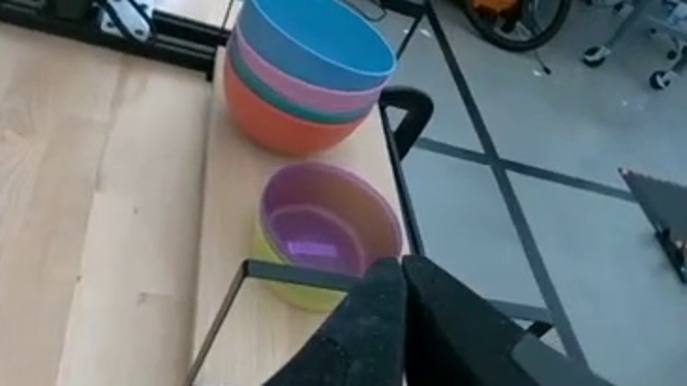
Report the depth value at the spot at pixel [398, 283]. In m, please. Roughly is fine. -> The spot at pixel [398, 283] sits about 0.1 m away.
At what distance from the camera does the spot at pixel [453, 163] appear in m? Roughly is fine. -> I'd say 2.3 m.
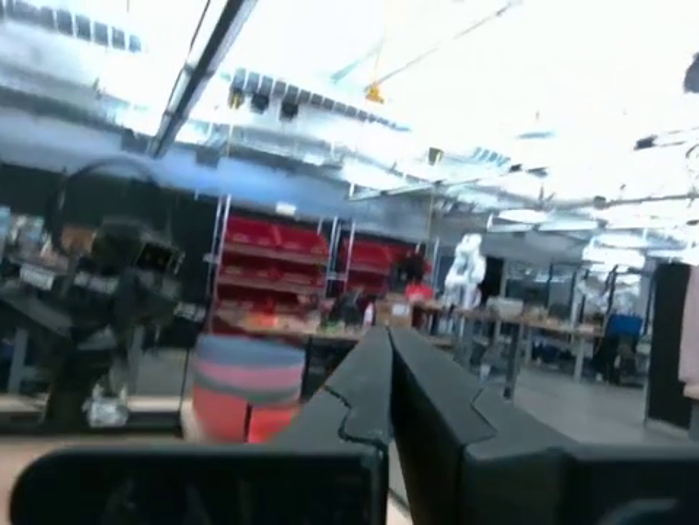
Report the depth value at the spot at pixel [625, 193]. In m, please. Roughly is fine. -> The spot at pixel [625, 193] sits about 5.2 m away.
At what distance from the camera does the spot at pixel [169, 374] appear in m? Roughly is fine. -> I'd say 4.0 m.
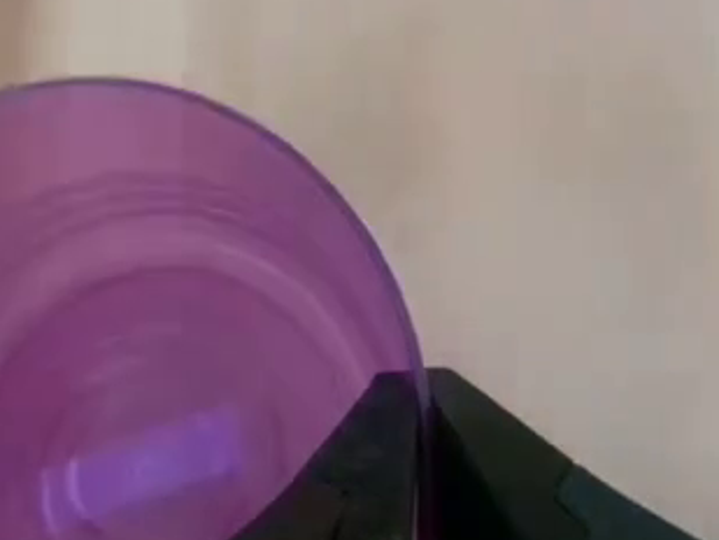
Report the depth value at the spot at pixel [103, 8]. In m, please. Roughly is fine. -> The spot at pixel [103, 8] sits about 0.2 m away.
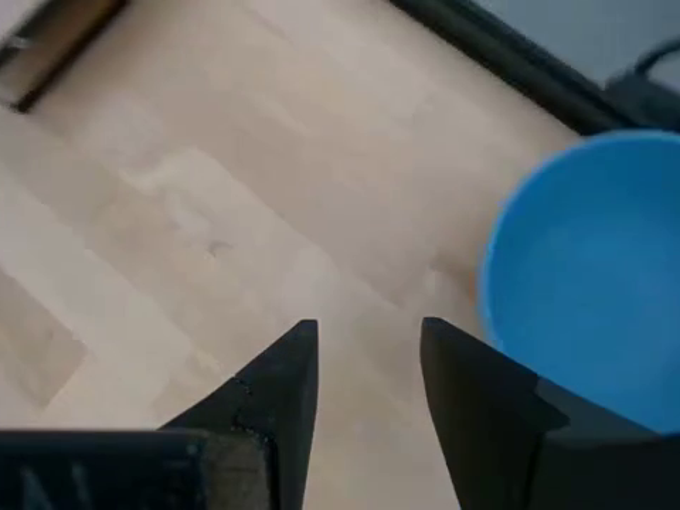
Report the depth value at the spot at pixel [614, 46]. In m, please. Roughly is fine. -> The spot at pixel [614, 46] sits about 0.3 m away.
